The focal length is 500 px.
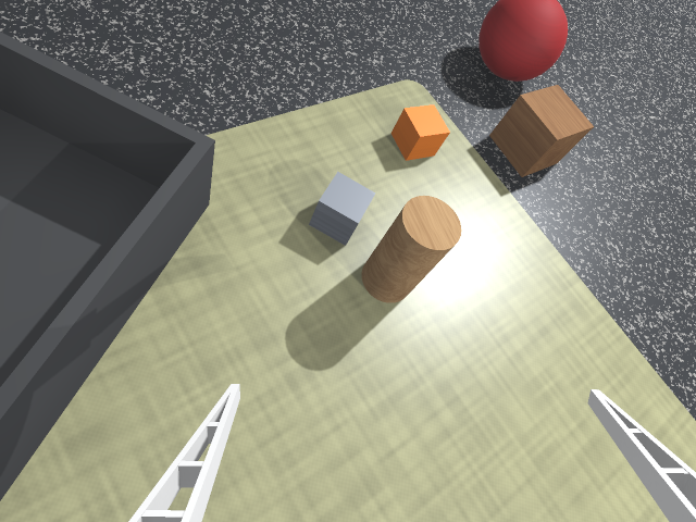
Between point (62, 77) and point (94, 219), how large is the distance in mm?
68

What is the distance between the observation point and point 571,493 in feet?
0.873

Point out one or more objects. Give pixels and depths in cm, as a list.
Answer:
- ball (522, 37): 37.1 cm
- block (342, 208): 27.9 cm
- cylinder (411, 248): 24.0 cm
- cube (539, 129): 34.6 cm

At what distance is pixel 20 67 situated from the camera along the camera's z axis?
237mm

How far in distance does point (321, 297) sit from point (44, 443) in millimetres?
142

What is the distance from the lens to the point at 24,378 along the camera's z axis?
0.169 m

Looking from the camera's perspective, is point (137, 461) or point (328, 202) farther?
point (328, 202)

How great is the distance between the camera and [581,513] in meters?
0.262

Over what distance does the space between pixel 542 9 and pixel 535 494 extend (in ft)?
1.070

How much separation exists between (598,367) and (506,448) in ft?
0.293

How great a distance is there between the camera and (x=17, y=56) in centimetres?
23.1

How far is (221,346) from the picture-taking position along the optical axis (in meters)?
0.249

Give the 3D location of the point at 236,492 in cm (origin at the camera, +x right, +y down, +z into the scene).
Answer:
(-4.9, 10.2, 22.1)

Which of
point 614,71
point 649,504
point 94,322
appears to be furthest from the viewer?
point 614,71

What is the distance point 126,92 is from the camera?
12.01 inches

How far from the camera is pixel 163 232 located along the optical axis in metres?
0.230

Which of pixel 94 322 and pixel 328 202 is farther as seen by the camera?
pixel 328 202

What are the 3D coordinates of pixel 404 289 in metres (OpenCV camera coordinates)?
(0.030, 0.016, 0.273)
